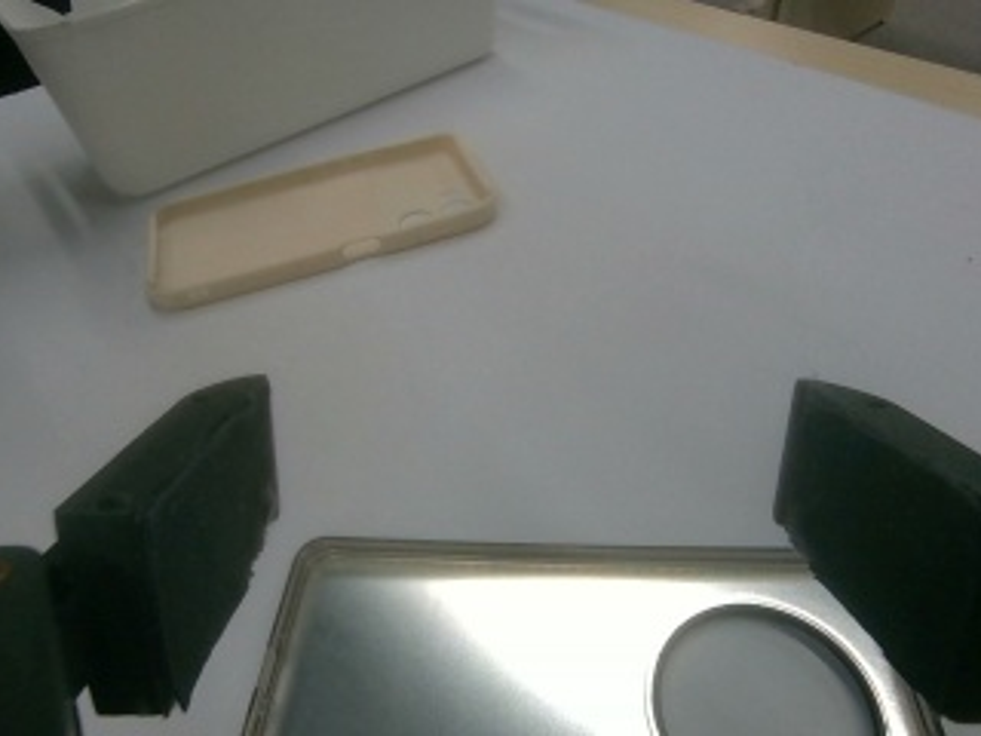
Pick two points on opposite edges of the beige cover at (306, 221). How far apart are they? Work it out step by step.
Physical size ≈ 17.0 cm
Opposite edges: (152, 263), (483, 173)
Size in pixels = √((483 - 152)² + (263 - 173)²) = 343 px
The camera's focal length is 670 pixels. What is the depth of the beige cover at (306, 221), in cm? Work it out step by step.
Distance from the camera = focal length · physical size / size in pixels = 670 · 17.0 / 343 = 33.2 cm
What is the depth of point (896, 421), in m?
0.081
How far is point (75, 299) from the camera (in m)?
0.314
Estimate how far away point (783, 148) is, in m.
0.338
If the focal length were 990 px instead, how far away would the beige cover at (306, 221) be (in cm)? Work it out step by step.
Distance from the camera = focal length · physical size / size in pixels = 990 · 17.0 / 343 = 49.1 cm
